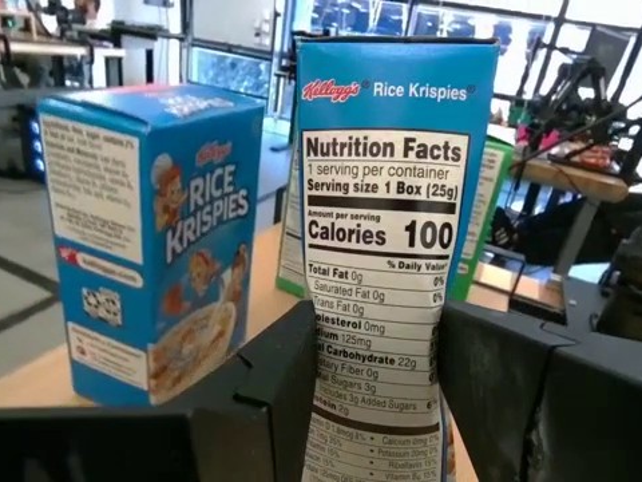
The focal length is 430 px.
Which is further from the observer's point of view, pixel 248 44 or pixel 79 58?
pixel 248 44

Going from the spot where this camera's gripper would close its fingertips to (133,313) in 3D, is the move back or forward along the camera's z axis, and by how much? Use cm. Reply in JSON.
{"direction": "forward", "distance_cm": 4.2}

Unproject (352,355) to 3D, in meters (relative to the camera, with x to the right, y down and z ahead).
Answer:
(0.007, 0.026, 0.098)

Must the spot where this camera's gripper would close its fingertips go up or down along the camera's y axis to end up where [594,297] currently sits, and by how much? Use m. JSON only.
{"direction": "down", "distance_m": 0.062}

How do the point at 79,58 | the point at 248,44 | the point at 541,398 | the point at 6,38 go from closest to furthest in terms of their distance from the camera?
the point at 541,398
the point at 6,38
the point at 79,58
the point at 248,44

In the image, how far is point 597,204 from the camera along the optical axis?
5.351 ft

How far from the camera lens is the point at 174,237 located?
0.15 metres

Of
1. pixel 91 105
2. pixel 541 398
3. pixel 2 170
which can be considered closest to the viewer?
pixel 541 398

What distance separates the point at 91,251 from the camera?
147 millimetres

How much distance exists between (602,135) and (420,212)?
2.09 meters

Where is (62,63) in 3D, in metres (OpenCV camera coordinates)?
(-1.859, -1.274, 3.148)

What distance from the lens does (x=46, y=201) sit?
2.67 meters

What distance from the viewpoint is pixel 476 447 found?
8.0cm

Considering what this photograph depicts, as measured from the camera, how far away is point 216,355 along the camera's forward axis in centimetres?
20.0

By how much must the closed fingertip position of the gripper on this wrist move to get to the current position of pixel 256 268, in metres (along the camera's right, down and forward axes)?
(-0.058, -0.001, 0.191)

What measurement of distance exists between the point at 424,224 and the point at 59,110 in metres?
0.11

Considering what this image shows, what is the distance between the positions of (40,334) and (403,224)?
6.336ft

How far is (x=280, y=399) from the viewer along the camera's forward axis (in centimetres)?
6.4

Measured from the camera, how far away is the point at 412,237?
9.1cm

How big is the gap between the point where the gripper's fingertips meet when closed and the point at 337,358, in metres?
0.01

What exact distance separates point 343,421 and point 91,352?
0.11 meters

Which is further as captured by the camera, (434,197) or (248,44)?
(248,44)

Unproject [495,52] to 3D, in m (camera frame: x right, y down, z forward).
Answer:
(0.035, -0.038, 0.086)

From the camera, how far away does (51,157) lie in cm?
13.8

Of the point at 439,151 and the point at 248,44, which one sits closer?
the point at 439,151

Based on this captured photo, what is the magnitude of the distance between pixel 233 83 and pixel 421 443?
456.3 centimetres

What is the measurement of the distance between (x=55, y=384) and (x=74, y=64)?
3795 mm
